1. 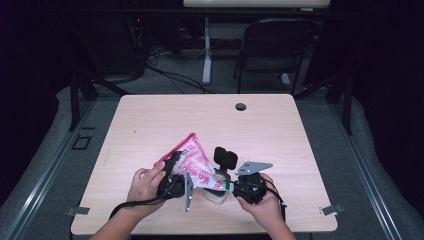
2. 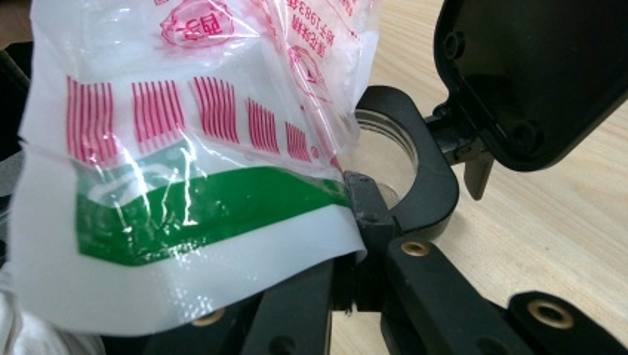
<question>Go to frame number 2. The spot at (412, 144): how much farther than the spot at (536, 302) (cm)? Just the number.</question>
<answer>7.3</answer>
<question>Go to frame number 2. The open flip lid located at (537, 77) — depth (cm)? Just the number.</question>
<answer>9.0</answer>
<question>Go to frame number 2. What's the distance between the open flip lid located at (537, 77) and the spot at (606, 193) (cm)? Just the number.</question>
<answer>14.6</answer>
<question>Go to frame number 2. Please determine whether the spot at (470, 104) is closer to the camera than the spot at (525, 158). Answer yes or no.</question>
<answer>No</answer>
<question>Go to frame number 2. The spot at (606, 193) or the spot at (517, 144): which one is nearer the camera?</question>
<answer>spot at (517, 144)</answer>
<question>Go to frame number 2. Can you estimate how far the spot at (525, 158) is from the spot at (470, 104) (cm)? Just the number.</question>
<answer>3.3</answer>
